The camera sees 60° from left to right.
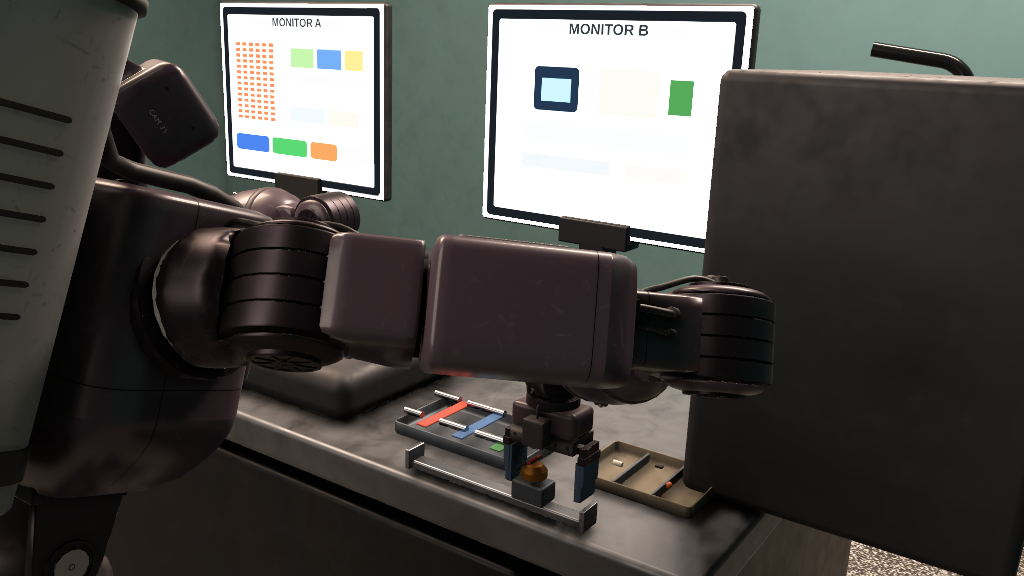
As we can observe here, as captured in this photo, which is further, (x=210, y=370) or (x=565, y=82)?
(x=565, y=82)

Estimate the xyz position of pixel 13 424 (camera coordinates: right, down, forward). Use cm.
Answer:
(-37.3, 10.2, 67.0)

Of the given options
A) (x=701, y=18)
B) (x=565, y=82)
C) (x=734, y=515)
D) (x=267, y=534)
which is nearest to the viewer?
(x=734, y=515)

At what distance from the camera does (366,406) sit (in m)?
1.46

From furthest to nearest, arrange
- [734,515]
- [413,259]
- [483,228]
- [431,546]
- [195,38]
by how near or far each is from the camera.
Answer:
1. [195,38]
2. [483,228]
3. [431,546]
4. [734,515]
5. [413,259]

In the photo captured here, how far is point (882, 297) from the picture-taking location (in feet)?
3.48

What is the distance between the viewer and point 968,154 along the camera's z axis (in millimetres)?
979

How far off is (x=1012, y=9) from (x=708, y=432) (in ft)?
7.52

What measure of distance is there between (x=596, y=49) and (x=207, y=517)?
4.126ft

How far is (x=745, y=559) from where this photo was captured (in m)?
1.18

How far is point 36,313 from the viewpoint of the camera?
65.9 centimetres

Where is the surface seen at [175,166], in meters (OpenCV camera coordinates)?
(-1.804, -0.651, 4.794)

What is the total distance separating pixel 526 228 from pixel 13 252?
3.38 meters

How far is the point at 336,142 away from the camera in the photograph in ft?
8.15

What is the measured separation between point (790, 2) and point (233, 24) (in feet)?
6.21

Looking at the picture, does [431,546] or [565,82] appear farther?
[565,82]

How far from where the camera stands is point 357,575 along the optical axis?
145.2cm

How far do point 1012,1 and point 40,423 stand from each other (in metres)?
3.00

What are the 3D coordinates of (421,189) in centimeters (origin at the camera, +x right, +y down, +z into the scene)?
(-43.3, -47.1, 428.0)

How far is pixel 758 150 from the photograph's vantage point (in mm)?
1109

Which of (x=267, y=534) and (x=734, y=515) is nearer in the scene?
(x=734, y=515)

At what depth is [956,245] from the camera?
1003 millimetres

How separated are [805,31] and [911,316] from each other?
93.38 inches
